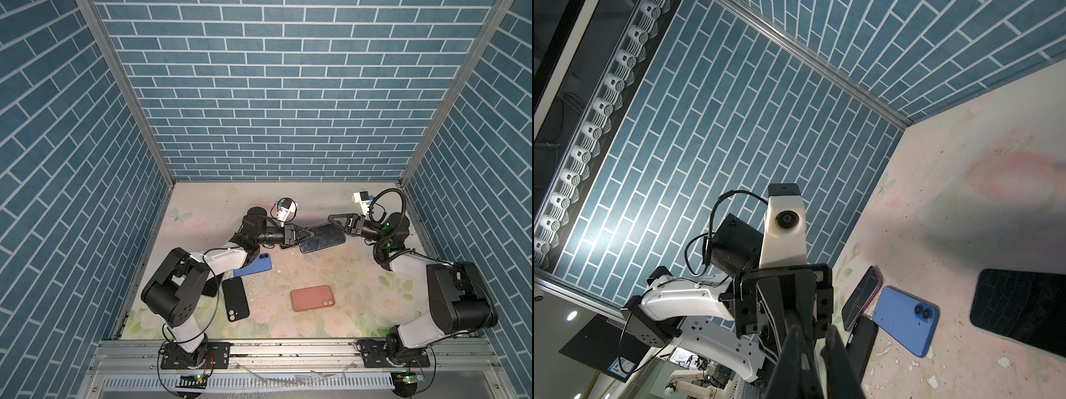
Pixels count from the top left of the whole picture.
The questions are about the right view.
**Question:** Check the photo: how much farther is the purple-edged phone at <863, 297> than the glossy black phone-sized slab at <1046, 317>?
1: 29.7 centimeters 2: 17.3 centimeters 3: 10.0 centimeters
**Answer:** 1

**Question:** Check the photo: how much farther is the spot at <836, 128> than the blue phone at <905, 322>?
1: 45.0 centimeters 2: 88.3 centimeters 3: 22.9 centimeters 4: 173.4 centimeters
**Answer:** 1

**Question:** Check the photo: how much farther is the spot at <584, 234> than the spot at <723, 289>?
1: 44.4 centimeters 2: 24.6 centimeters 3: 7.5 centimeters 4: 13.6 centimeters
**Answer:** 1

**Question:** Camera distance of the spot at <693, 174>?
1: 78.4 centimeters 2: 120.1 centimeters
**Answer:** 1

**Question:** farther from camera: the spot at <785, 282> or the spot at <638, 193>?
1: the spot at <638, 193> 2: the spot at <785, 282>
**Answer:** 1

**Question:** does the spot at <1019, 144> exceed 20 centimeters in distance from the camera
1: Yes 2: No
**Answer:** 1

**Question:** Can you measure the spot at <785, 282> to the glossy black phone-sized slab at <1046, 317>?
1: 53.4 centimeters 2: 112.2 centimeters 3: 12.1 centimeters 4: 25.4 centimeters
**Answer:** 4

